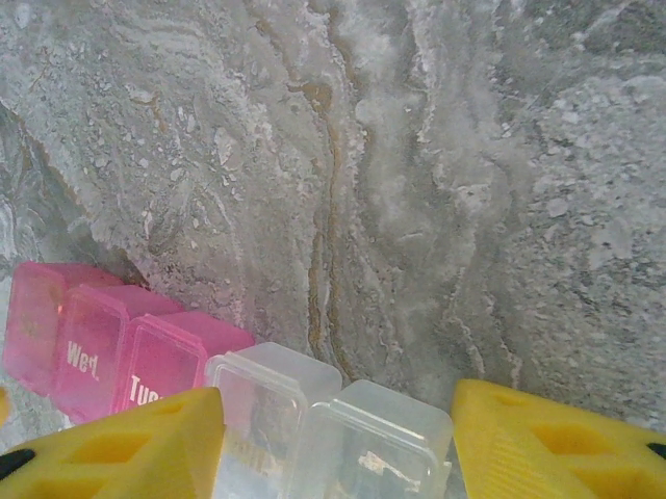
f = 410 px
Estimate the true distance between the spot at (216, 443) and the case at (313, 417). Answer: Roughly 2.3 cm.
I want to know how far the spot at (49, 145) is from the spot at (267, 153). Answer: Roughly 10.7 cm.
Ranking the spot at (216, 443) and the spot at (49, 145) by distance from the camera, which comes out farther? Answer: The spot at (49, 145).
